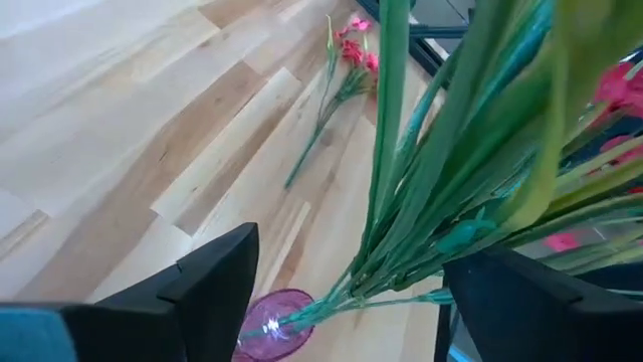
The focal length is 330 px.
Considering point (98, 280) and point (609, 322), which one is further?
point (98, 280)

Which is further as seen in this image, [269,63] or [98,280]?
[269,63]

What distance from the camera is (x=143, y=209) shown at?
0.917 feet

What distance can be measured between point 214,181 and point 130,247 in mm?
98

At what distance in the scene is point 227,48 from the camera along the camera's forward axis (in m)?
0.416

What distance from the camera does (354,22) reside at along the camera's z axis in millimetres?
636

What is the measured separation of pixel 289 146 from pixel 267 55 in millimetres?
145

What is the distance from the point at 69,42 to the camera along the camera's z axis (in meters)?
0.302

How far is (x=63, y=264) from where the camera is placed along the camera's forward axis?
0.766ft

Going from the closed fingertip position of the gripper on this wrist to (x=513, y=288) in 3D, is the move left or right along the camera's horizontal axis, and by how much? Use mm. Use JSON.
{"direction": "right", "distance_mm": 32}

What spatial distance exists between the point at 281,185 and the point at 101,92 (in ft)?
0.645

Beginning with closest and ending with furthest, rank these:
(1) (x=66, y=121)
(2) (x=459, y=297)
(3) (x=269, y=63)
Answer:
(2) (x=459, y=297) < (1) (x=66, y=121) < (3) (x=269, y=63)

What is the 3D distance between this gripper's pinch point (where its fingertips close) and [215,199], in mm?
243

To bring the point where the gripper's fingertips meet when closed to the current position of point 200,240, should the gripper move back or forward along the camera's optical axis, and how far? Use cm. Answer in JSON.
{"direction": "forward", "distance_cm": 18.7}

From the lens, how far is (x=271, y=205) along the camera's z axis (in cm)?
35.7

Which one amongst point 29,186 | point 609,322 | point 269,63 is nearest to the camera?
point 609,322

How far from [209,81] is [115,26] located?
0.344 ft

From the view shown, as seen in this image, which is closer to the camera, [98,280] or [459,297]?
[459,297]

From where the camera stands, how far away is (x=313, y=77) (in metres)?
0.494

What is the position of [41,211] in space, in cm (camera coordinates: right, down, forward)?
(-20.9, 2.1, 23.8)

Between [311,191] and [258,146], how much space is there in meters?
0.084

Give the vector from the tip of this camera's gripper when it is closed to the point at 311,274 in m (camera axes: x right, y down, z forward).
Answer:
(-0.023, 0.078, 0.242)

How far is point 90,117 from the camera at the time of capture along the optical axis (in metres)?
0.286

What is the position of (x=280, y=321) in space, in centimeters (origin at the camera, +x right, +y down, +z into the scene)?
(-3.1, 9.9, 23.3)

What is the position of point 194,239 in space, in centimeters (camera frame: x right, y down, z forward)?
(-11.7, 5.1, 29.4)

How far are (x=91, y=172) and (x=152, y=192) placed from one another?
1.90 inches

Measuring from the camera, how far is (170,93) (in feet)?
1.122
